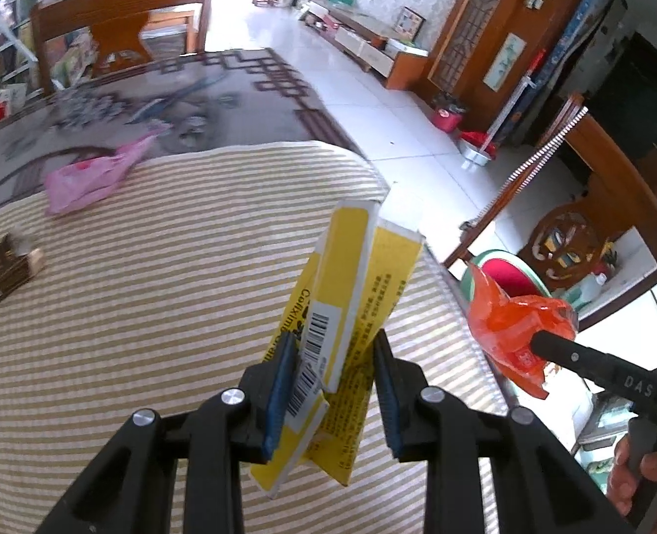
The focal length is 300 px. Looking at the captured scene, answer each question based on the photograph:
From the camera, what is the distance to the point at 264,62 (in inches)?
18.31

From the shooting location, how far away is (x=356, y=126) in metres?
1.74

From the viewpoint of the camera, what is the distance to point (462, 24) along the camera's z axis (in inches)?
62.21

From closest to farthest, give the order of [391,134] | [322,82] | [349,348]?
[349,348]
[391,134]
[322,82]

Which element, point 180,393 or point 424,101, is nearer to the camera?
point 180,393

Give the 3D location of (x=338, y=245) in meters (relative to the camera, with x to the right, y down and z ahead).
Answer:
(0.003, -0.007, 0.098)

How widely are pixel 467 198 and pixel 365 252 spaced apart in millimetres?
1787

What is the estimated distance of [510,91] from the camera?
1.57 metres

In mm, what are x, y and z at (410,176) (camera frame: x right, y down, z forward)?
(457, -504, 1595)

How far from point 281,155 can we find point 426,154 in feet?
5.52

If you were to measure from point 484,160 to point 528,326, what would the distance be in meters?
2.06

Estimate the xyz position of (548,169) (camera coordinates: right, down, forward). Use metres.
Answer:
(2.109, -0.924, 2.237)

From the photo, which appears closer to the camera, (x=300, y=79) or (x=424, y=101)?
(x=300, y=79)

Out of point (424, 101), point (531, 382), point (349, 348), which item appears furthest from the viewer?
point (424, 101)

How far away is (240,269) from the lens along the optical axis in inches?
9.85

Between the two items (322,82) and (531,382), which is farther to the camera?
(322,82)

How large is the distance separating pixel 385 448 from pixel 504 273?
0.41m

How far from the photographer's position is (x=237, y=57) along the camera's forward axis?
45.8 centimetres

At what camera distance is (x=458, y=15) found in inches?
61.37

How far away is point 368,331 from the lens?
0.337 ft

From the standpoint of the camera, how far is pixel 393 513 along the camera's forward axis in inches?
6.78

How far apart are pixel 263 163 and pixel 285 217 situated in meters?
0.08

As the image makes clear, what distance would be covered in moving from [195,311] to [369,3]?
353.3cm
